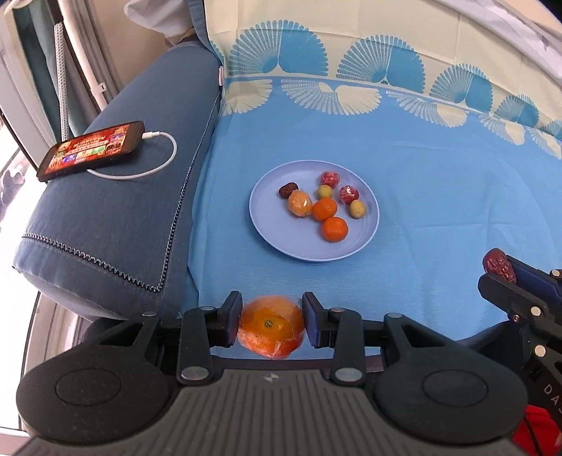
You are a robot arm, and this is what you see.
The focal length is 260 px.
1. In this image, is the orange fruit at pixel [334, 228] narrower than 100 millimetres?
Yes
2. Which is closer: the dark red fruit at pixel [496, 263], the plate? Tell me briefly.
It's the dark red fruit.
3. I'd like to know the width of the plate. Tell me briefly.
Probably around 198 millimetres.
